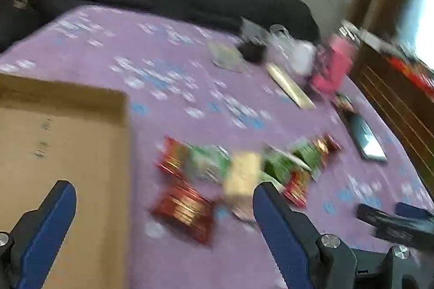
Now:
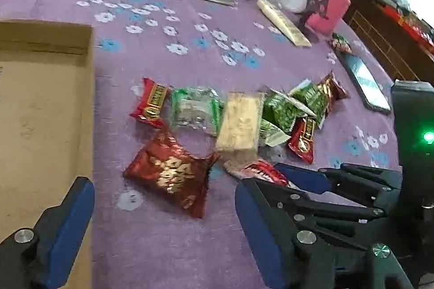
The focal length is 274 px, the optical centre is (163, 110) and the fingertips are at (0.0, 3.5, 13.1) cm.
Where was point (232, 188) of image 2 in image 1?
[234, 225]
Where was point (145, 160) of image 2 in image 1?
[166, 200]
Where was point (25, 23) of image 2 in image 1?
[69, 84]
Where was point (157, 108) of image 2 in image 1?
[177, 162]
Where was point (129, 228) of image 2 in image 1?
[152, 250]
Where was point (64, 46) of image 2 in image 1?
[101, 106]
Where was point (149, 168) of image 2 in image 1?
[170, 206]
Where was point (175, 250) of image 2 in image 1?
[187, 268]
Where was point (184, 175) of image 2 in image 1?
[197, 212]
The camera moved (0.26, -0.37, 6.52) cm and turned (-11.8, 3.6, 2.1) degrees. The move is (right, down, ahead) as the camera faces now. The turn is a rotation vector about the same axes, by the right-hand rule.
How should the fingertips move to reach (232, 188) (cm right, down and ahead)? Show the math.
Match in image 1: (234, 225)
Lens distortion: too large to triangulate
Depth ≈ 21.8 cm
Right of the camera ≈ 5.7 cm
Down from the camera ≈ 6.5 cm
From the fingertips = (right, down, depth) - fingertips = (5.7, 6.5, 21.8) - (0.0, 3.5, 13.1) = (5.7, 3.0, 8.7) cm
Would closing now pinch that exact spot? no
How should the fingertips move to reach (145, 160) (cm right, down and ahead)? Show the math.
Match in image 1: (166, 200)
Lens distortion: too large to triangulate
Depth ≈ 20.2 cm
Right of the camera = (x - centre x) × depth / focal length = (145 - 163) × 20.2 / 274 = -1.3 cm
Down from the camera = (y - centre y) × depth / focal length = (160 - 110) × 20.2 / 274 = 3.7 cm
From the fingertips = (right, down, depth) - fingertips = (-1.3, 3.7, 20.2) - (0.0, 3.5, 13.1) = (-1.3, 0.2, 7.1) cm
Would closing now pinch that exact spot? no
